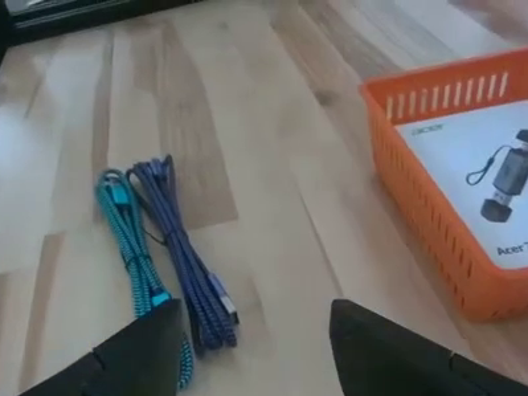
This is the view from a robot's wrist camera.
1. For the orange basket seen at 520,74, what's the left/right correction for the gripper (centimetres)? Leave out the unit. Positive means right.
+16.7
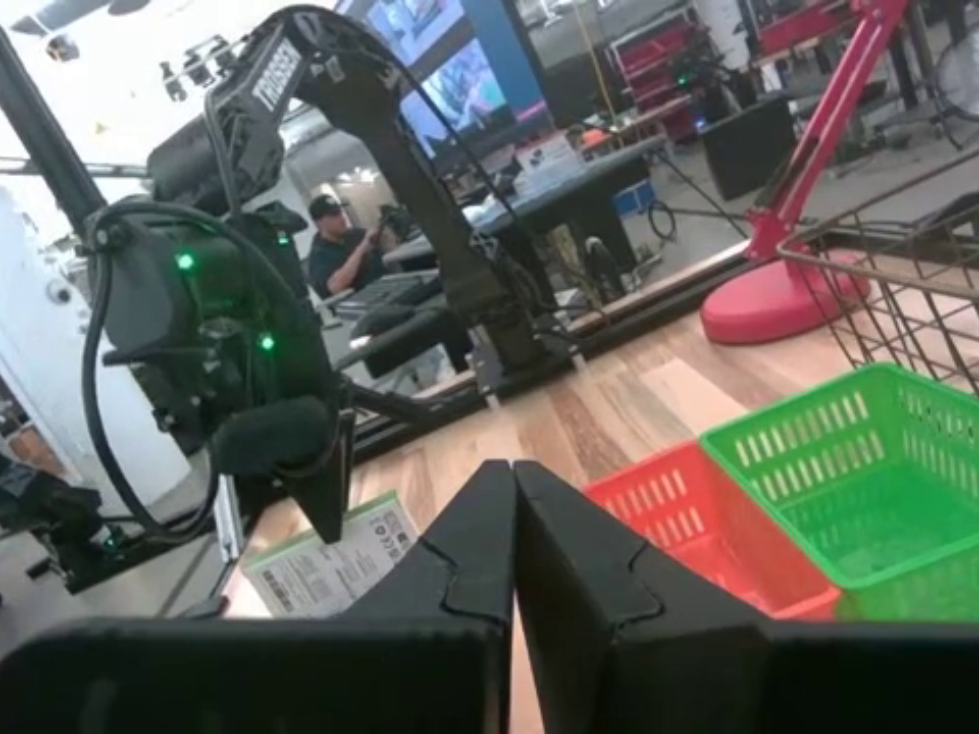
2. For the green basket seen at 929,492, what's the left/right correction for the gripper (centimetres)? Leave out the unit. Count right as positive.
+23.5
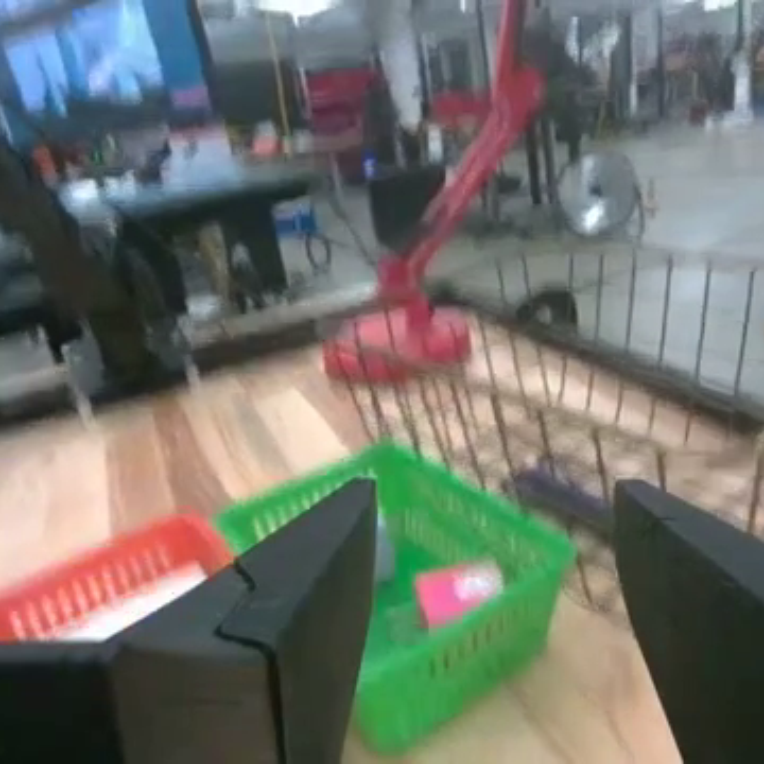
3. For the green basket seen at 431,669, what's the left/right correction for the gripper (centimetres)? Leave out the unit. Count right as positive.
-1.0
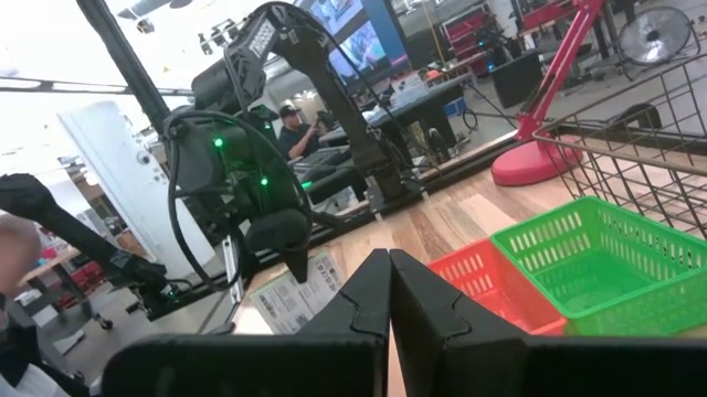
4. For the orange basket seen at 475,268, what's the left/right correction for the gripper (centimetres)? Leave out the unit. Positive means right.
+11.7
